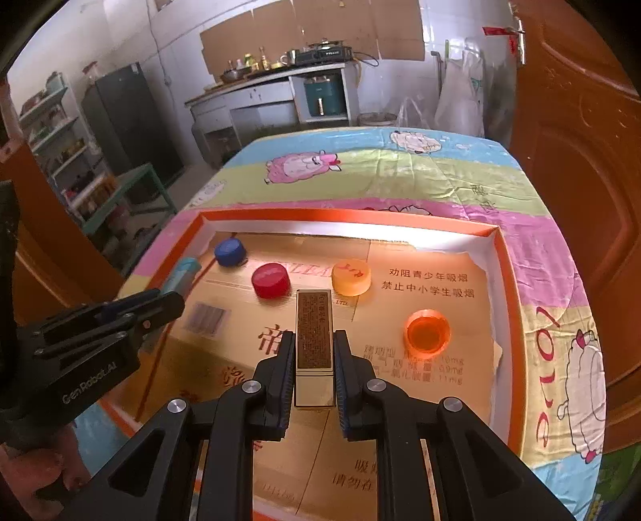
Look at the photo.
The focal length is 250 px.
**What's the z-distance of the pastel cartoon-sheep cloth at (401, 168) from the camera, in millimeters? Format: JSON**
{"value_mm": 294}

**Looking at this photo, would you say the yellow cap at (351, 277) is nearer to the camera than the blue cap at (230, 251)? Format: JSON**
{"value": true}

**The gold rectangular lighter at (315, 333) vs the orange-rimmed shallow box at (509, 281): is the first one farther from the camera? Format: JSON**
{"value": false}

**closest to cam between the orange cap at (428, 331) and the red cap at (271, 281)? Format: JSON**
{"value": "orange cap"}

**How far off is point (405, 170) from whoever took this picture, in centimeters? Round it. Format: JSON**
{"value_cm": 29}

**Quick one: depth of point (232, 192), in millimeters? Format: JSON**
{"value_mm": 338}

